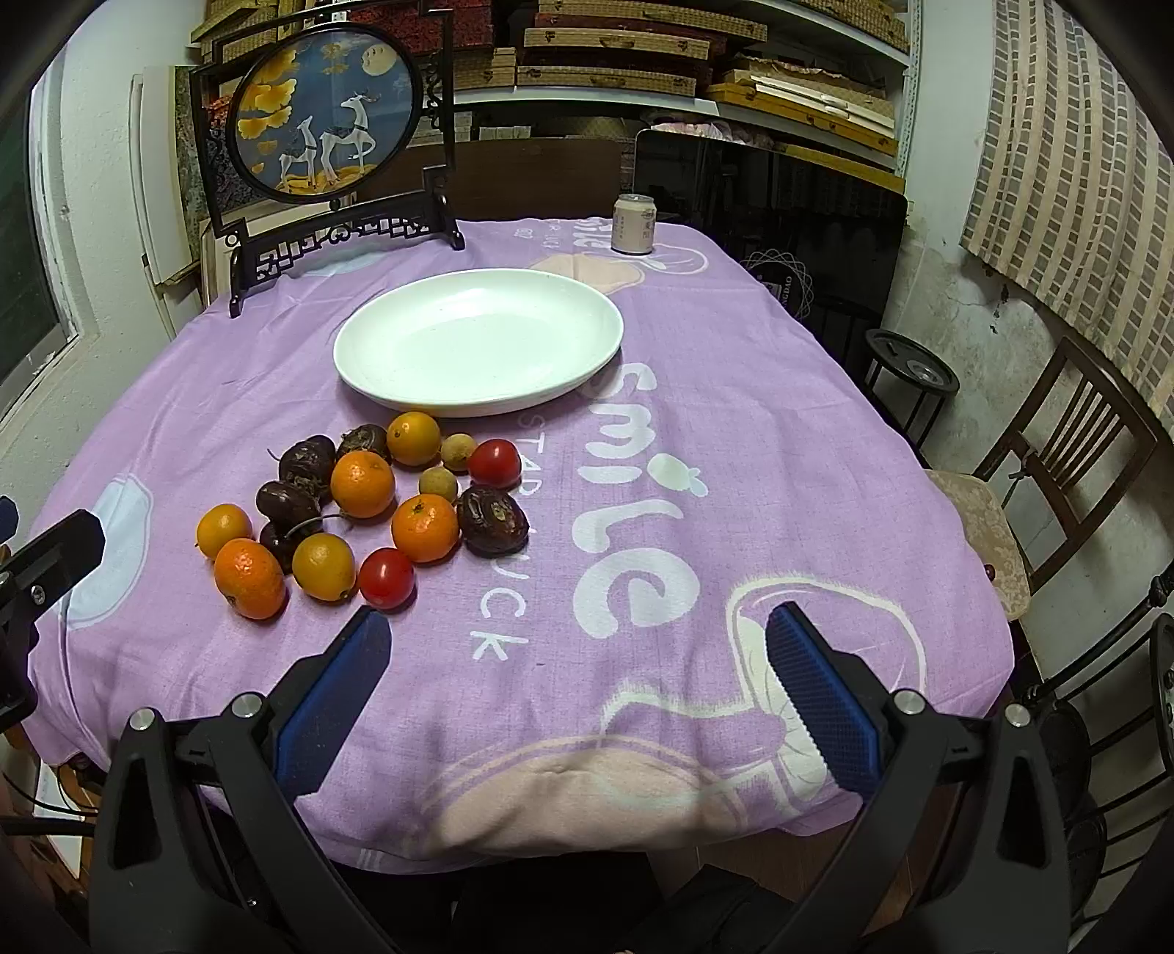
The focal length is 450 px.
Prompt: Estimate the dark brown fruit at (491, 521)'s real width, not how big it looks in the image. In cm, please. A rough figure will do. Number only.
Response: 4

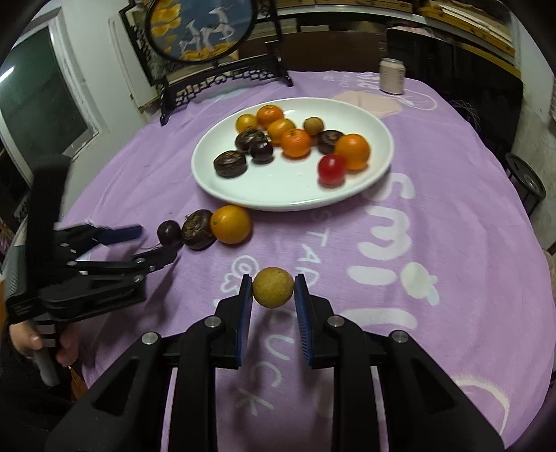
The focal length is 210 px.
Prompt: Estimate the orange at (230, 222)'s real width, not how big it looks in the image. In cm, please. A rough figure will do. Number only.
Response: 4

